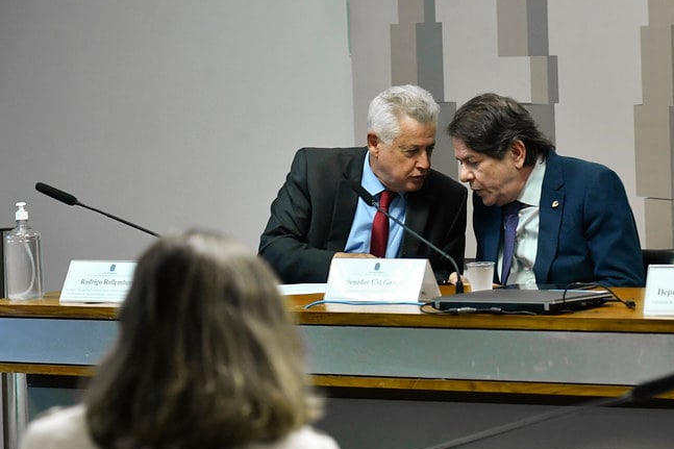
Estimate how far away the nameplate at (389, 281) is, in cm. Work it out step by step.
Edge pixels: (326, 282), (438, 284)
Physical size parallel to the image plane ≈ 26.8 cm
Size in the image = √((438 - 326)² + (284 - 282)²) = 112 px
Focal length ≈ 2370 px
Distance = focal length × physical size / size in the image = 2370 × 26.8 / 112 = 567.1 cm
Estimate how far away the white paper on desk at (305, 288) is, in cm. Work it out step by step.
Edge pixels: (280, 289), (326, 288)
Physical size parallel to the image plane ≈ 12.3 cm
Size in the image = √((326 - 280)² + (289 - 288)²) = 46 px
Distance = focal length × physical size / size in the image = 2370 × 12.3 / 46 = 633.7 cm
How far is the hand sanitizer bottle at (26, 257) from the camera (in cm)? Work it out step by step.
Edge pixels: (20, 201), (25, 300)
Physical size parallel to the image plane ≈ 26.3 cm
Size in the image = √((25 - 20)² + (300 - 201)²) = 99 px
Distance = focal length × physical size / size in the image = 2370 × 26.3 / 99 = 629.6 cm
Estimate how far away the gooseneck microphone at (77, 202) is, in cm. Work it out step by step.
Edge pixels: (35, 185), (159, 236)
Physical size parallel to the image plane ≈ 34.2 cm
Size in the image = √((159 - 35)² + (236 - 185)²) = 134 px
Distance = focal length × physical size / size in the image = 2370 × 34.2 / 134 = 604.9 cm
